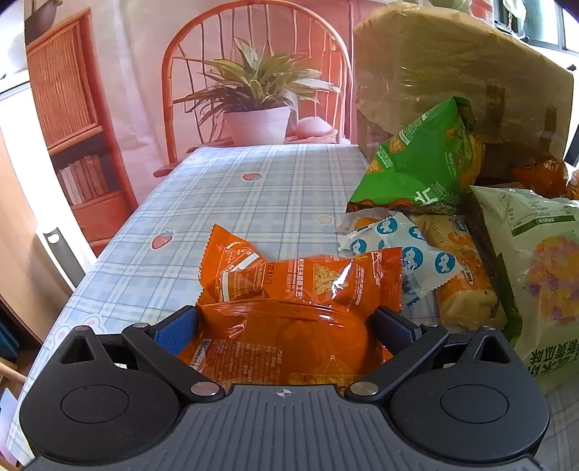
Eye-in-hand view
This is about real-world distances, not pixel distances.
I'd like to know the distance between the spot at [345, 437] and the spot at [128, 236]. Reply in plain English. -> Measured in 3D, the distance from the spot at [345, 437] to the spot at [128, 236] is 309 mm.
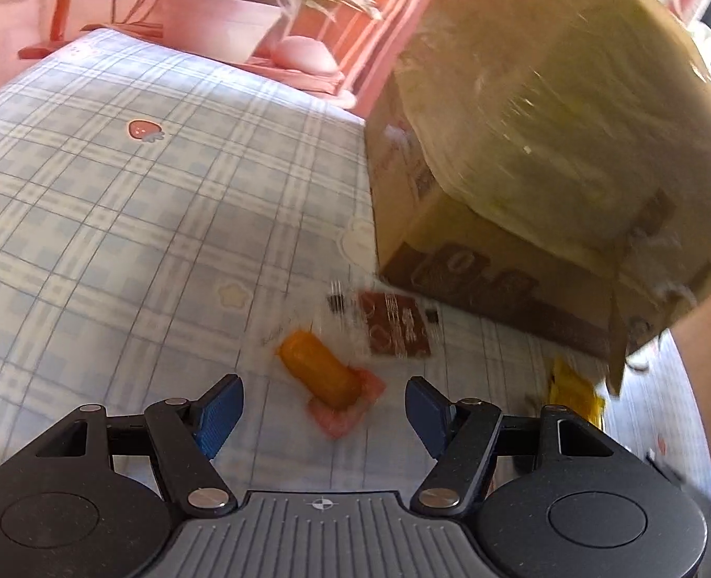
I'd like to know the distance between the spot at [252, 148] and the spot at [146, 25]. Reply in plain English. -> Measured in 3D, the distance from the spot at [252, 148] to the spot at [146, 25] is 264 mm.
